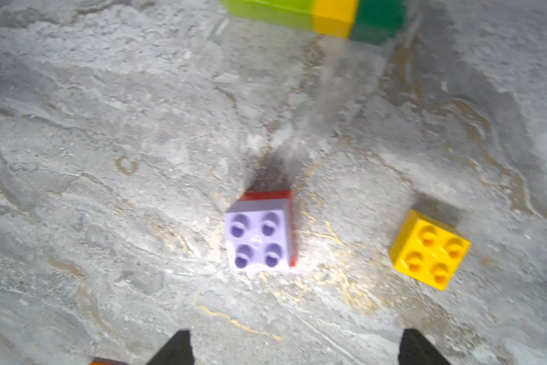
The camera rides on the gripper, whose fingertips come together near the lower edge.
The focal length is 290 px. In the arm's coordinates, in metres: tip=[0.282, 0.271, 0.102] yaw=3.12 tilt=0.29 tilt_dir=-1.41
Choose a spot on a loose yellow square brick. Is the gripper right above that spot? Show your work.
Loose yellow square brick: at (430, 249)
Going straight down, the gripper lands at: (309, 239)
Offset right in the image: about 0.070 m
Offset up in the image: about 0.005 m (as if seen from straight overhead; perspective puts the point's pixel below the landing spot)
Image right, in the arm's axes = (cos(yaw), sin(yaw)) = (cos(3.12), sin(3.12)) = (-1.000, 0.022)
Image up, in the arm's axes = (-sin(yaw), cos(yaw)) = (-0.022, -1.000)
Move = offset right * image right + offset up * image up = 0.070 * (-1.000, 0.022) + 0.005 * (-0.022, -1.000) = (-0.070, -0.003) m
Goal = tip + move = (0.282, 0.271) + (-0.070, -0.003) = (0.212, 0.268) m
Length of the move = sqrt((-0.070)^2 + (-0.003)^2) = 0.070 m
Lined up (within 0.02 m)? 0.070 >= 0.02, so no
